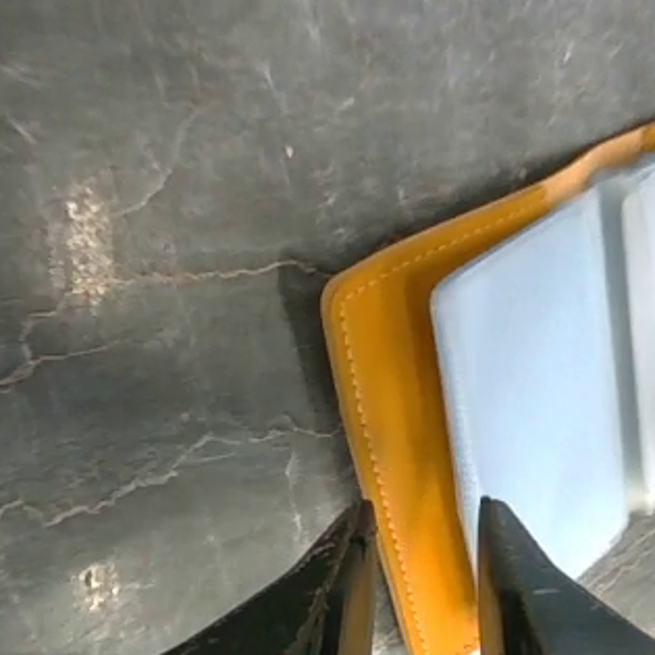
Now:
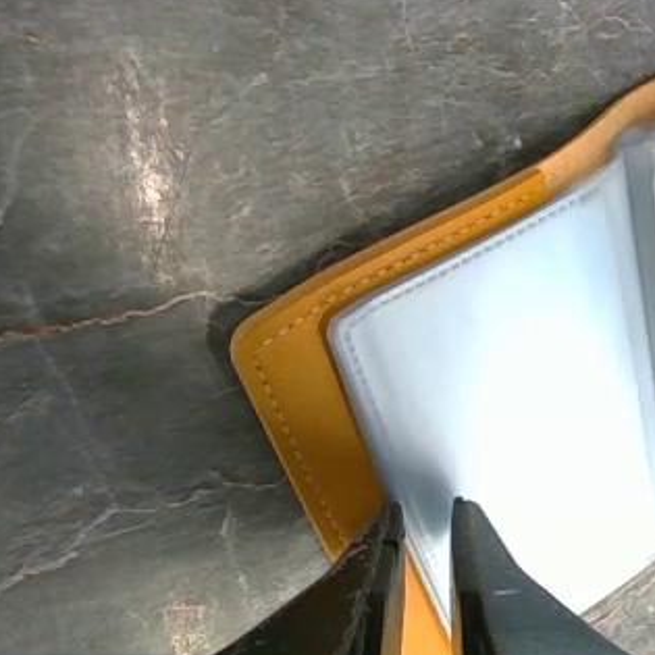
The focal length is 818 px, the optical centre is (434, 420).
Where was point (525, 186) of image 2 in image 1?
[531, 197]
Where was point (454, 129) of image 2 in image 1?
[478, 158]
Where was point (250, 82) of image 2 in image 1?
[342, 104]
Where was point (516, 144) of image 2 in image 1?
[522, 175]
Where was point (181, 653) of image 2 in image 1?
[244, 581]
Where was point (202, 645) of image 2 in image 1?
[261, 576]
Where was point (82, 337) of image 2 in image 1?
[205, 286]
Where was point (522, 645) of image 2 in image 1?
on the gripper
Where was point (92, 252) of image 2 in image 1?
[221, 218]
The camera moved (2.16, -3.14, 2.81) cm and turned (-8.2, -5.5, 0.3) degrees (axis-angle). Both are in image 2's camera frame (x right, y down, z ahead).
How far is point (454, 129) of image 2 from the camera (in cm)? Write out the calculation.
Same point in image 1: (478, 158)
Lens distortion: small
Corrected for the turn = (478, 158) rotated by (8.2, 5.5, -0.3) degrees = (561, 18)
Parallax in y = 18 − 129 = -111 px
Pixels from centre = 18 − 420 = -402 px
Depth = (focal length × move down − pixels from centre × move ahead) / parallax = (818 × (-3.14) − (-402) × 2.81) / (-111) = (-2568.52 − (-1129.62)) / (-111) = -1438.9 / (-111) = 13.0 cm
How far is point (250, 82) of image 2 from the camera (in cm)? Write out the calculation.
Same point in image 1: (342, 104)
Lens distortion: small
Corrected for the turn = (342, 104) rotated by (8.2, 5.5, -0.3) degrees = (415, -37)
Parallax in x = 415 − 250 = 165 px
Pixels from centre = 415 − 434 = -19 px
Depth = (focal length × move right − pixels from centre × move ahead) / parallax = (818 × 2.16 − (-19) × 2.81) / 165 = (1766.88 − (-53.39)) / 165 = 1820.27 / 165 = 11.0 cm
